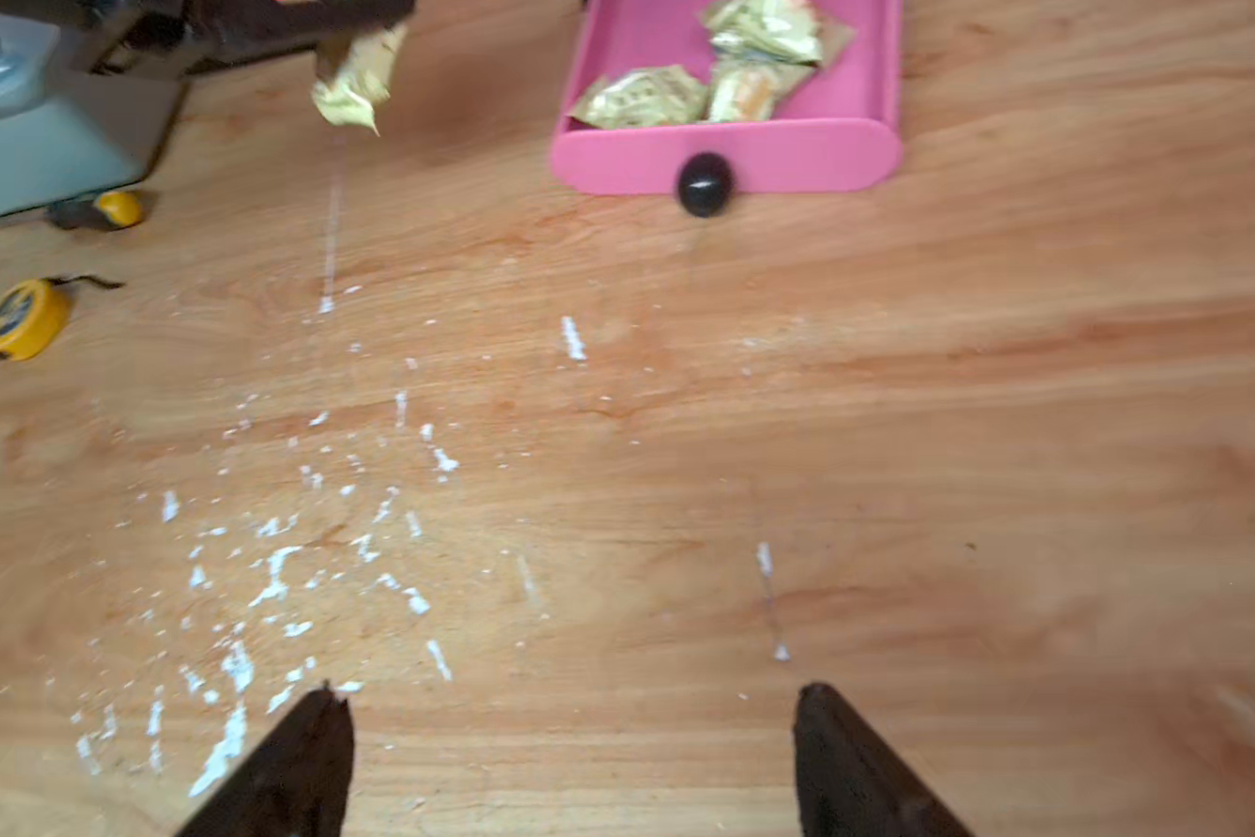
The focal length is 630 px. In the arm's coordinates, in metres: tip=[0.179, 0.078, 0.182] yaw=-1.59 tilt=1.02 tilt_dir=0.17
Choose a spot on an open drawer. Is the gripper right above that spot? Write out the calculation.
Open drawer: at (723, 148)
Going straight down, the gripper lands at: (704, 746)
Offset right in the image ≈ 0.039 m
Offset up in the image ≈ 0.248 m
Image right, in the arm's axes = (cos(yaw), sin(yaw)) = (cos(-1.59), sin(-1.59)) = (-0.019, -1.000)
Image up, in the arm's axes = (-sin(yaw), cos(yaw)) = (1.000, -0.019)
Move = offset right × image right + offset up × image up = 0.039 × (-0.019, -1.000) + 0.248 × (1.000, -0.019) = (0.247, -0.044) m
New position = tip + move = (0.179, 0.078) + (0.247, -0.044) = (0.426, 0.034) m
Distance to move = √(0.247² + (-0.044)²) = 0.251 m
Lined up (within 0.02 m)? 0.251 ≥ 0.02, so no
